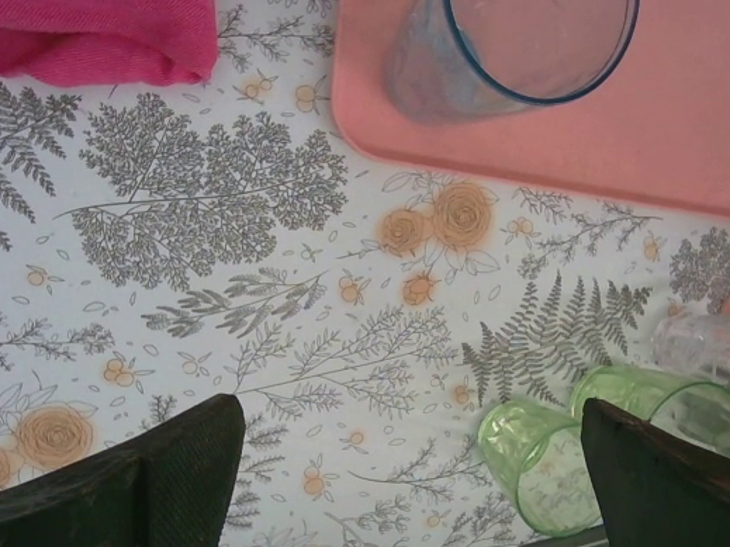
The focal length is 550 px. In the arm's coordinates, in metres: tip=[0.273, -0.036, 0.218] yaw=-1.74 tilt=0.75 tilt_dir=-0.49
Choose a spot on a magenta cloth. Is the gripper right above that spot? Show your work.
Magenta cloth: pixel (68, 42)
Where the gripper would land: (319, 316)
Gap right in the picture ≈ -0.122 m
Gap up in the picture ≈ 0.143 m
Picture right, in the arm's axes = (cos(yaw), sin(yaw)) = (cos(-1.74), sin(-1.74)) = (-0.168, -0.986)
Picture up, in the arm's axes = (-sin(yaw), cos(yaw)) = (0.986, -0.168)
Move = gap right × picture right + gap up × picture up = -0.122 × (-0.168, -0.986) + 0.143 × (0.986, -0.168) = (0.161, 0.096) m
New position = tip + move = (0.273, -0.036) + (0.161, 0.096) = (0.434, 0.060) m
Length of the move = √(0.161² + 0.096²) = 0.187 m
Lined up (within 0.02 m)? 0.187 ≥ 0.02, so no
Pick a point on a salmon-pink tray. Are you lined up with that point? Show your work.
Salmon-pink tray: pixel (709, 120)
Where the gripper would land: (319, 316)
Gap right in the picture ≈ 0.286 m
Gap up in the picture ≈ 0.135 m
Picture right, in the arm's axes = (cos(yaw), sin(yaw)) = (cos(-1.74), sin(-1.74)) = (-0.168, -0.986)
Picture up, in the arm's axes = (-sin(yaw), cos(yaw)) = (0.986, -0.168)
Move = gap right × picture right + gap up × picture up = 0.286 × (-0.168, -0.986) + 0.135 × (0.986, -0.168) = (0.085, -0.305) m
New position = tip + move = (0.273, -0.036) + (0.085, -0.305) = (0.358, -0.341) m
Length of the move = √(0.085² + (-0.305)²) = 0.317 m
Lined up (within 0.02 m)? 0.317 ≥ 0.02, so no
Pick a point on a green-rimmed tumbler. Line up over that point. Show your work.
Green-rimmed tumbler: pixel (699, 411)
Where the gripper would land: (319, 316)
Gap right in the picture ≈ 0.238 m
Gap up in the picture ≈ -0.063 m
Picture right, in the arm's axes = (cos(yaw), sin(yaw)) = (cos(-1.74), sin(-1.74)) = (-0.168, -0.986)
Picture up, in the arm's axes = (-sin(yaw), cos(yaw)) = (0.986, -0.168)
Move = gap right × picture right + gap up × picture up = 0.238 × (-0.168, -0.986) + (-0.063) × (0.986, -0.168) = (-0.102, -0.224) m
New position = tip + move = (0.273, -0.036) + (-0.102, -0.224) = (0.171, -0.260) m
Length of the move = √((-0.102)² + (-0.224)²) = 0.246 m
Lined up to begin with (within 0.02 m)? 0.246 ≥ 0.02, so no
